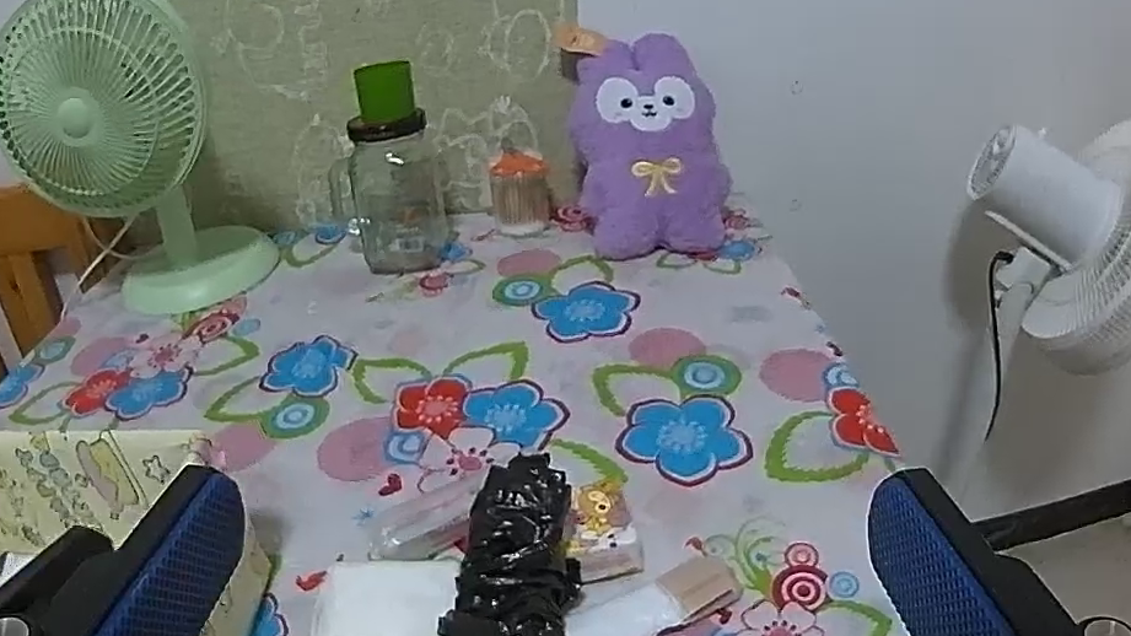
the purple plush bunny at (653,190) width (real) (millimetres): 123
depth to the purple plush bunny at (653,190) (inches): 26.1
